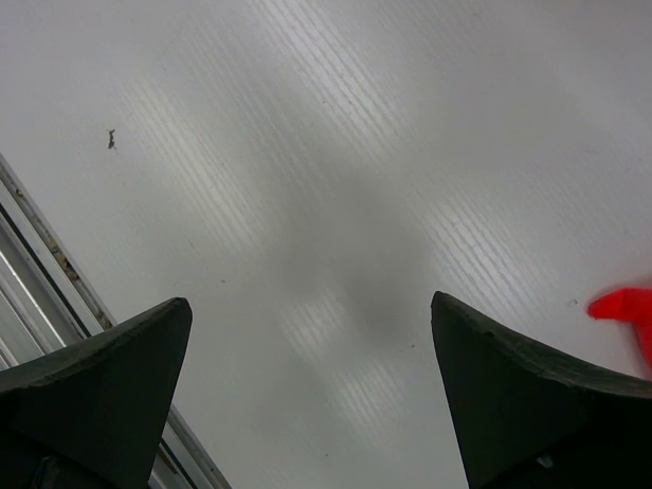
Checking the point at (88,359) against the point at (433,177), the one with less depth is the point at (88,359).
Checking the point at (171,308) against the point at (485,369), the one with less depth is the point at (485,369).
Checking the point at (68,390) against the point at (182,96), the one with less depth is the point at (68,390).
The point at (93,477) has a depth from the camera of 8.5 centimetres.
